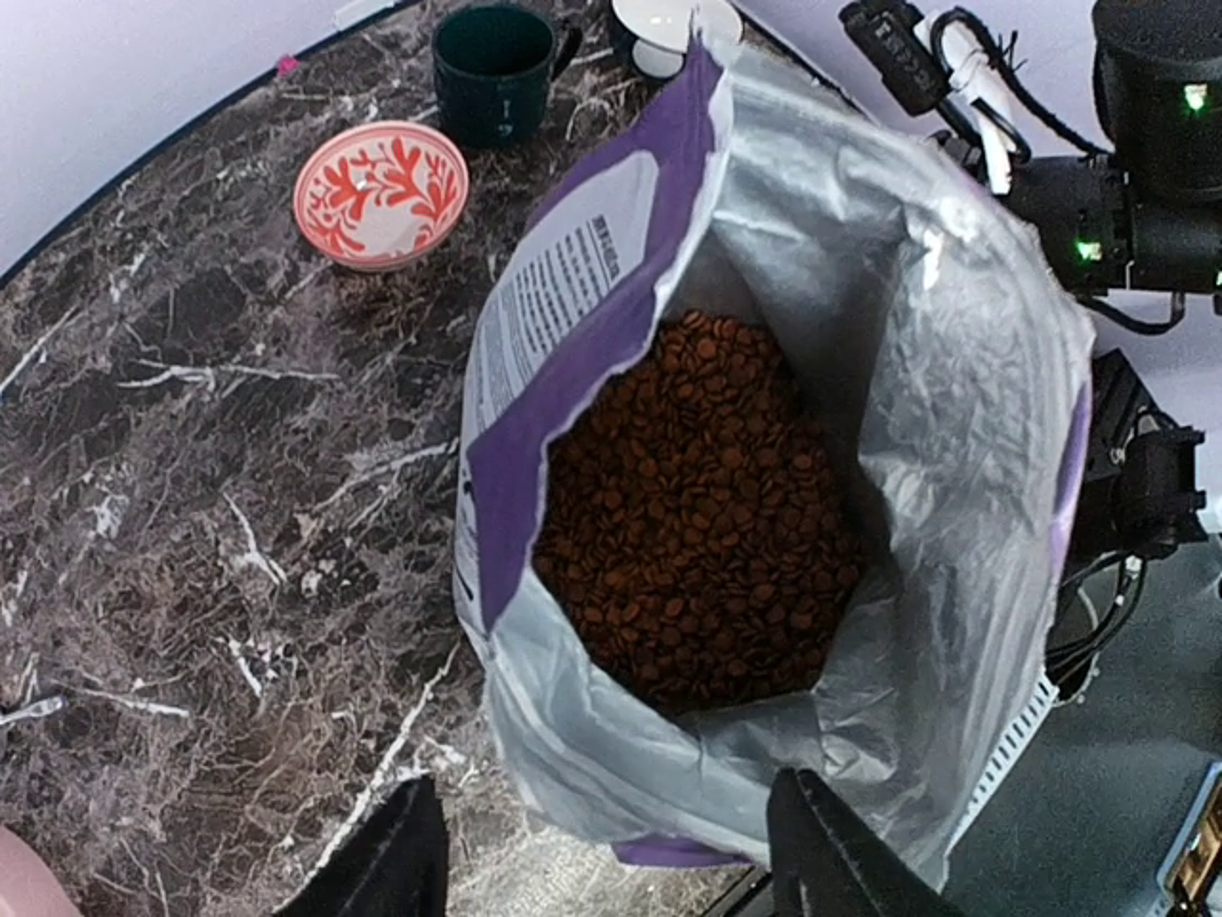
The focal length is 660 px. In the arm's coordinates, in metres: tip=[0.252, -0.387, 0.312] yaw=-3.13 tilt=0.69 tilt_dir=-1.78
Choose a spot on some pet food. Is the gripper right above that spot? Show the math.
Pet food: at (697, 505)
Spot straight below the gripper: (519, 676)
Error right in the image ≈ 0.064 m
Error up in the image ≈ 0.077 m
Image right, in the arm's axes = (cos(yaw), sin(yaw)) = (cos(-3.13), sin(-3.13)) = (-1.000, -0.012)
Image up, in the arm's axes = (-sin(yaw), cos(yaw)) = (0.012, -1.000)
Move = error right * image right + error up * image up = 0.064 * (-1.000, -0.012) + 0.077 * (0.012, -1.000) = (-0.063, -0.078) m
Goal = tip + move = (0.252, -0.387) + (-0.063, -0.078) = (0.189, -0.465) m
Distance to move = sqrt((-0.063)^2 + (-0.078)^2) = 0.100 m
Lined up (within 0.02 m)? 0.100 >= 0.02, so no
